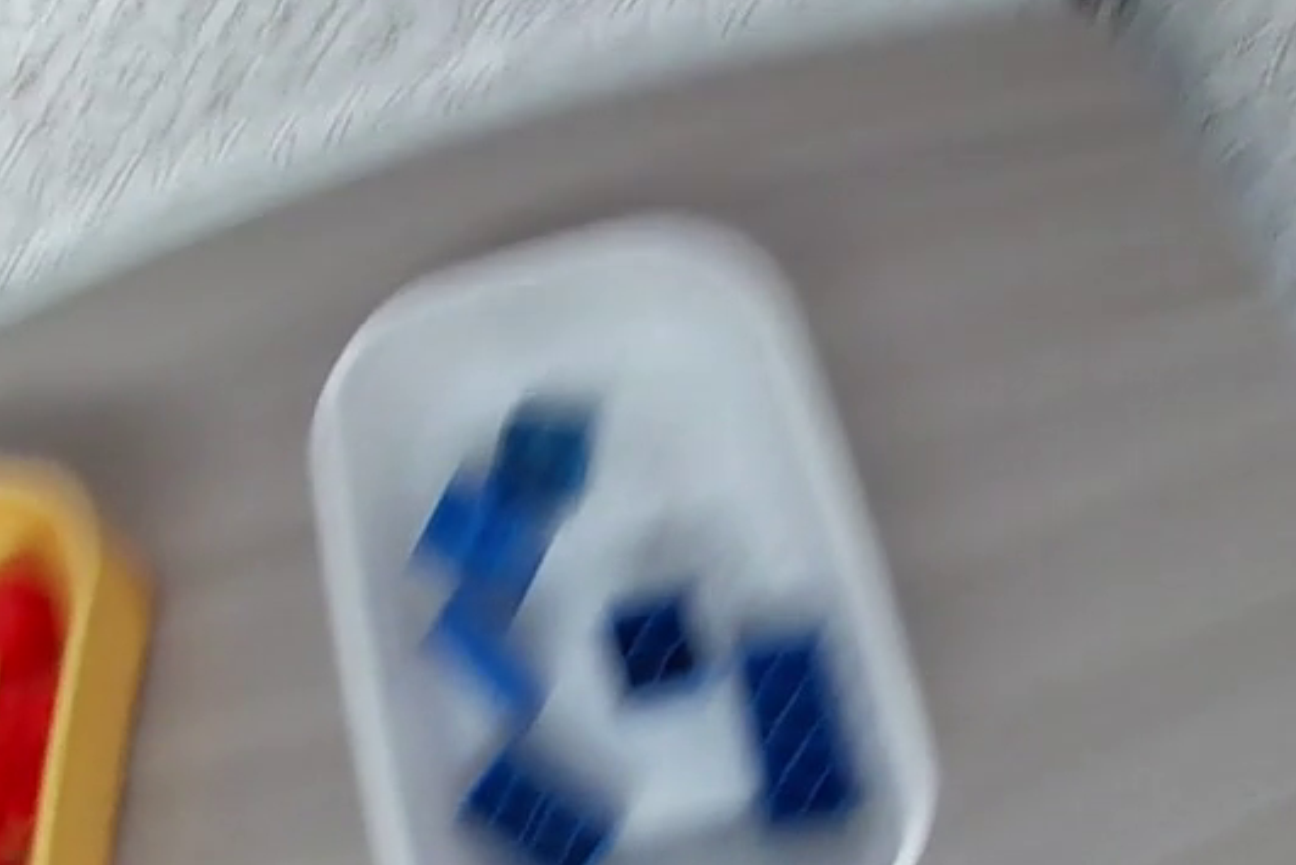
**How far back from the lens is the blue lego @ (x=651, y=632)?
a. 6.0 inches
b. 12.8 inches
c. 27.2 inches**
b. 12.8 inches

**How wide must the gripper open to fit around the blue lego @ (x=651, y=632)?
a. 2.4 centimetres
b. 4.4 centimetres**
a. 2.4 centimetres

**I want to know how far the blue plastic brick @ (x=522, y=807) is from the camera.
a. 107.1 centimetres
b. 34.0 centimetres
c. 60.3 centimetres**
b. 34.0 centimetres

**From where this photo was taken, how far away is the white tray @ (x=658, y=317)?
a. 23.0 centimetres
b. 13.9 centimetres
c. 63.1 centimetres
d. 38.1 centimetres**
d. 38.1 centimetres

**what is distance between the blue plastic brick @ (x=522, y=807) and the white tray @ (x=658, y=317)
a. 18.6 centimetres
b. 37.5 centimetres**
a. 18.6 centimetres

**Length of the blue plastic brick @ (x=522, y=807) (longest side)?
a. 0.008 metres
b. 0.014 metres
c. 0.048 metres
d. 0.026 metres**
c. 0.048 metres

